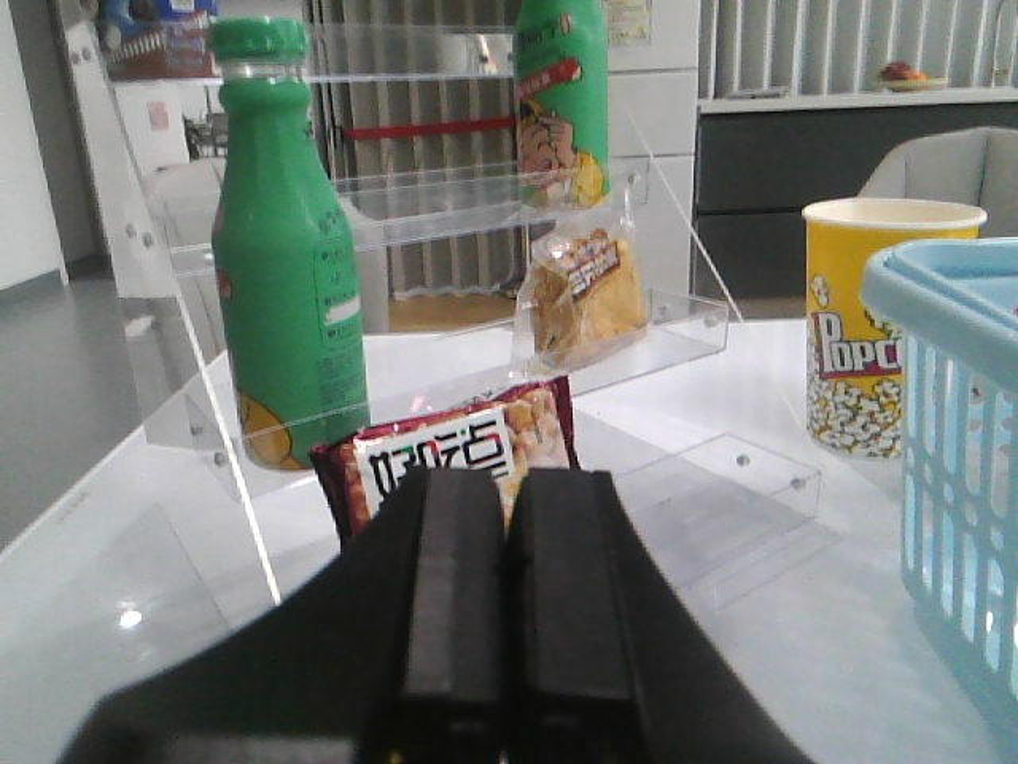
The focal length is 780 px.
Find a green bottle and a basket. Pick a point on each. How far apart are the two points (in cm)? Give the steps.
Green bottle: at (280, 234), depth ≈ 35.3 cm
Basket: at (948, 293), depth ≈ 32.4 cm
Offset in the image plane ≈ 28.6 cm
Depth offset = 35.3 - 32.4 = 2.9 cm
Total distance = √(offset in the image plane² + depth offset²) = √(28.6² + 2.9²) = 28.7 cm
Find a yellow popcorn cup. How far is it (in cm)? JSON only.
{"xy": [853, 378], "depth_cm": 57.8}
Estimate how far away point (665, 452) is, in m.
0.620
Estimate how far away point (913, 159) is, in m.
1.664
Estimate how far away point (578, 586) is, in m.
0.085
